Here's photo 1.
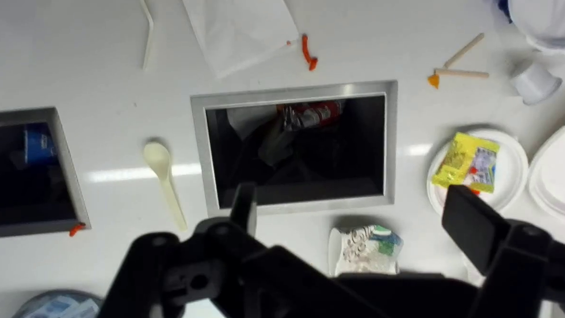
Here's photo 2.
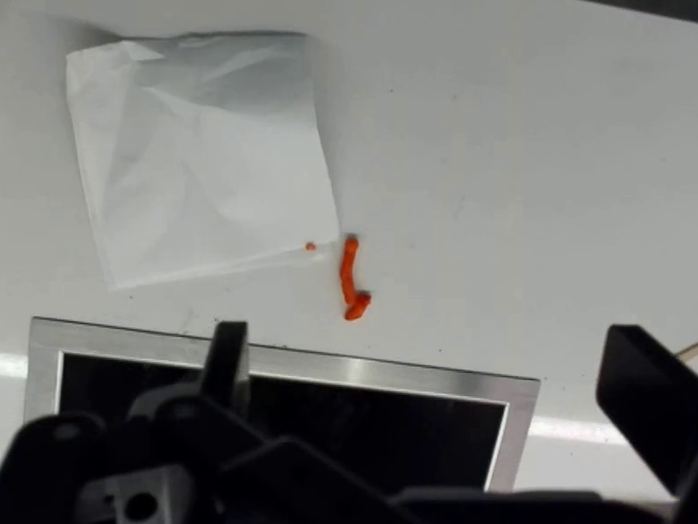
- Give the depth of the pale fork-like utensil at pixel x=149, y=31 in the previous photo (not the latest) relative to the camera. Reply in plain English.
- 45.4 centimeters, roughly.
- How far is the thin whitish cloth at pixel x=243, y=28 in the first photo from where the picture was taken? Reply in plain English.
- It's about 45.7 centimeters away.
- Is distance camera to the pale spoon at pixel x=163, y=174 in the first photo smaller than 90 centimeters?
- Yes
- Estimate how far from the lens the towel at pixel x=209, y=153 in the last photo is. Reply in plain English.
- It's about 33.1 centimeters away.
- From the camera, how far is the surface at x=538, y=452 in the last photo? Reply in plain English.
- It's 40.4 centimeters away.
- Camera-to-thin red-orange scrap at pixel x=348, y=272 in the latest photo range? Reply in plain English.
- It's roughly 35.5 centimeters from the lens.
